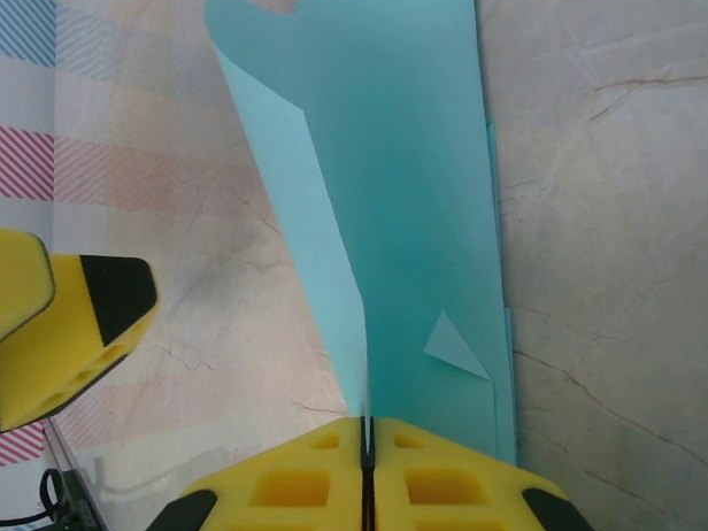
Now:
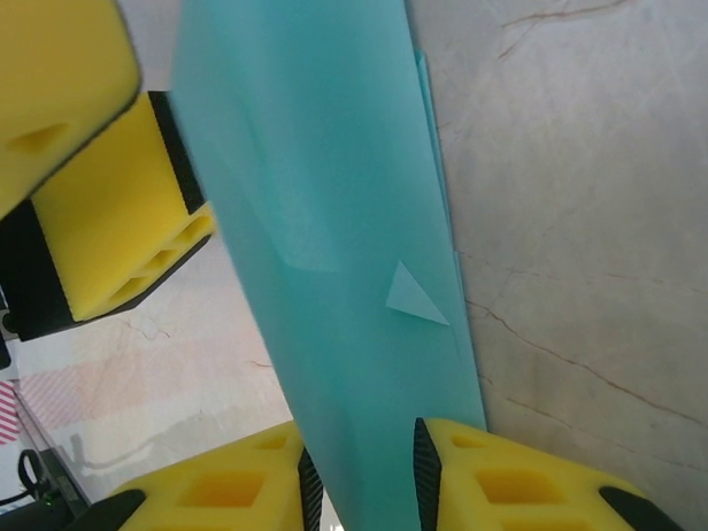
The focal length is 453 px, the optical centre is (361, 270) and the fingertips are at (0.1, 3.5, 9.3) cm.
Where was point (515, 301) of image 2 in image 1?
[599, 368]
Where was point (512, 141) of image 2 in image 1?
[602, 203]
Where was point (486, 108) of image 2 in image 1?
[575, 168]
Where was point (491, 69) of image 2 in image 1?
[581, 130]
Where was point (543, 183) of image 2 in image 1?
[636, 247]
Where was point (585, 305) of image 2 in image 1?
[683, 379]
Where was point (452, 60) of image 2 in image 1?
[538, 119]
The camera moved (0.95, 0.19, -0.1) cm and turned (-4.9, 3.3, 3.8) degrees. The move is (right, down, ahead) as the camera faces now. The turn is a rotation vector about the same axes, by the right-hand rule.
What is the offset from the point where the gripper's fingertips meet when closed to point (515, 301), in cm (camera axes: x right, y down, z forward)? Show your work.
Same point in image 1: (599, 368)
Lens distortion: small
Without the rotation = (599, 368) rotated by (4.9, -3.3, -3.8) degrees = (568, 312)
Parallax in x = 568 - 515 = 53 px
Pixels from centre = 568 - 361 = 207 px
Depth = (focal length * move right - pixels from centre * move ahead) / parallax = (453 * 0.95 - 207 * (-0.1)) / 53 = (430.35 - (-20.7)) / 53 = 451.05 / 53 = 8.5 cm
Right of the camera = (x - centre x) * depth / focal length = (515 - 361) * 8.5 / 453 = 2.9 cm
Down from the camera = (y - centre y) * depth / focal length = (301 - 270) * 8.5 / 453 = 0.6 cm
Offset = (right, down, depth) - fingertips = (2.9, 0.6, 8.5) - (0.1, 3.5, 9.3) = (2.8, -2.9, -0.8) cm
Between the fingers? no
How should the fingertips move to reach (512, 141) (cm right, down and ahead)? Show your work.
Same point in image 1: (602, 203)
Lens distortion: small
Without the rotation = (602, 203) rotated by (4.9, -3.3, -3.8) degrees = (567, 150)
Parallax in x = 567 - 512 = 55 px
Pixels from centre = 567 - 361 = 206 px
Depth = (focal length * move right - pixels from centre * move ahead) / parallax = (453 * 0.95 - 206 * (-0.1)) / 55 = (430.35 - (-20.6)) / 55 = 450.95 / 55 = 8.2 cm
Right of the camera = (x - centre x) * depth / focal length = (512 - 361) * 8.2 / 453 = 2.7 cm
Down from the camera = (y - centre y) * depth / focal length = (141 - 270) * 8.2 / 453 = -2.3 cm
Offset = (right, down, depth) - fingertips = (2.7, -2.3, 8.2) - (0.1, 3.5, 9.3) = (2.6, -5.8, -1.1) cm
Between the fingers? no
